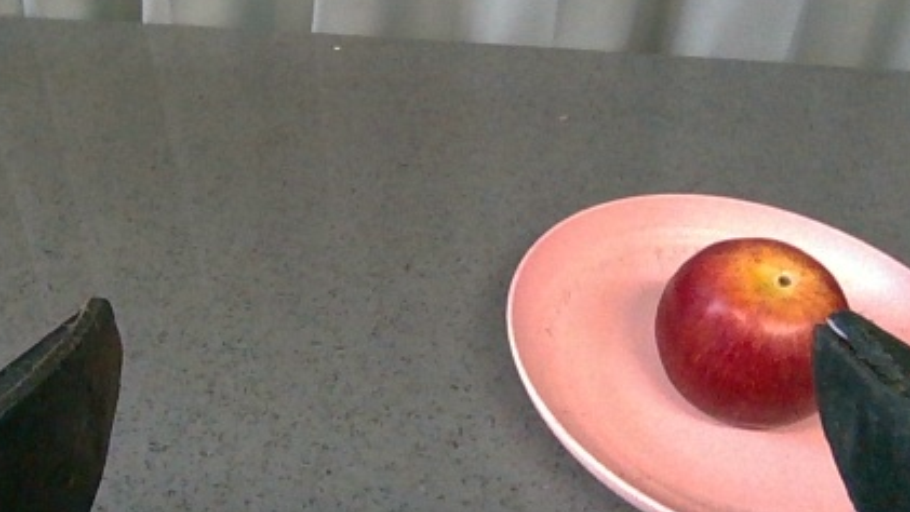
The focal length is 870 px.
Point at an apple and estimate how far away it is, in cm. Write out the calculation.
Location: (742, 327)
Edges: (715, 417), (774, 241)
Span in the image = √((774 - 715)² + (417 - 241)²) = 186 px
True span ≈ 8.0 cm
Depth = focal length · true span / span in the image = 870 · 8.0 / 186 = 37.4 cm
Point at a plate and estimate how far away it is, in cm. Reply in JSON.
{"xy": [606, 314], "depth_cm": 44.5}
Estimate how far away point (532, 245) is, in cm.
50.2
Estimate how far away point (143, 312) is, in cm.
45.1
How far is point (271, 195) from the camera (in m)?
0.545
